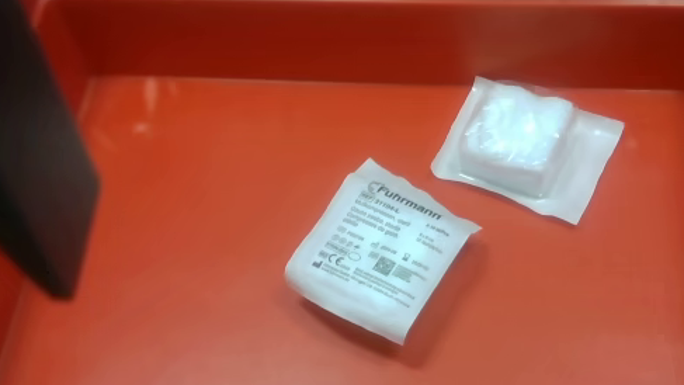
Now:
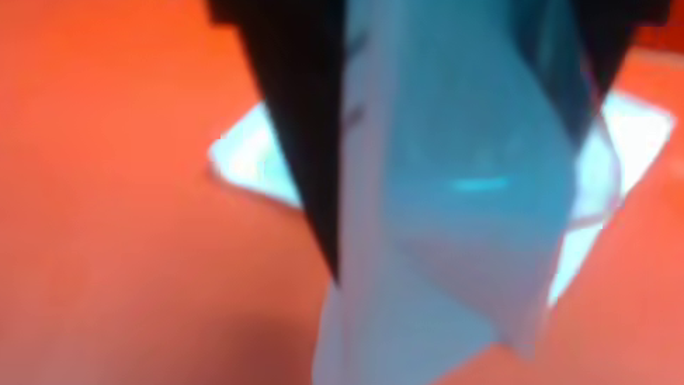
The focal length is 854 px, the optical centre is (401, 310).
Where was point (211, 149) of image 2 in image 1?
[427, 167]
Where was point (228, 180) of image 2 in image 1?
[438, 180]
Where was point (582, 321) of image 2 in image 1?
[597, 217]
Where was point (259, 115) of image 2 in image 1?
[444, 149]
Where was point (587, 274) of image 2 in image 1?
[597, 198]
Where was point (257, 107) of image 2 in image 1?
[443, 145]
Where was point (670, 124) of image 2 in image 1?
[625, 125]
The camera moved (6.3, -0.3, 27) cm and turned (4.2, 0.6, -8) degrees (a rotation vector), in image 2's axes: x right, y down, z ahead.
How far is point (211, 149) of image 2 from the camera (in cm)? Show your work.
Same point in image 1: (427, 167)
Lens distortion: small
Corrected for the turn = (427, 167) rotated by (-4.2, -0.6, 8) degrees = (433, 235)
Shift in x = 433 − 211 = 222 px
Pixels from centre = 433 − 401 = 32 px
Depth = (focal length × move right − pixels from centre × move ahead) ÷ shift = (854 × 6.3 − 32 × 27) ÷ 222 = (5380.2 − 864) ÷ 222 = 4516.2 ÷ 222 = 20.3 cm
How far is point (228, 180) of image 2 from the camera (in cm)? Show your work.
Same point in image 1: (438, 180)
Lens distortion: small
Corrected for the turn = (438, 180) rotated by (-4.2, -0.6, 8) degrees = (442, 249)
Shift in x = 442 − 228 = 214 px
Pixels from centre = 442 − 401 = 41 px
Depth = (focal length × move right − pixels from centre × move ahead) ÷ shift = (854 × 6.3 − 41 × 27) ÷ 214 = (5380.2 − 1107) ÷ 214 = 4273.2 ÷ 214 = 20.0 cm
